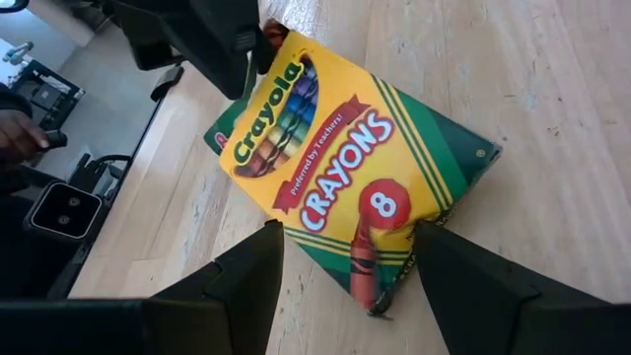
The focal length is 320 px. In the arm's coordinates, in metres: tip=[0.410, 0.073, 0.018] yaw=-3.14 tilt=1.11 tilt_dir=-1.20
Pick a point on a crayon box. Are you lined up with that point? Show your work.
Crayon box: at (353, 163)
Going straight down, the gripper lands at: (355, 238)
Error right in the image ≈ 0.006 m
Error up in the image ≈ 0.025 m
Image right, in the arm's axes = (cos(yaw), sin(yaw)) = (cos(-3.14), sin(-3.14)) = (-1.000, -0.002)
Image up, in the arm's axes = (-sin(yaw), cos(yaw)) = (0.002, -1.000)
Move = error right × image right + error up × image up = 0.006 × (-1.000, -0.002) + 0.025 × (0.002, -1.000) = (-0.006, -0.025) m
New position = tip + move = (0.410, 0.073) + (-0.006, -0.025) = (0.404, 0.048) m
Length of the move = √((-0.006)² + (-0.025)²) = 0.026 m
Lined up (within 0.02 m)? 0.026 ≥ 0.02, so no
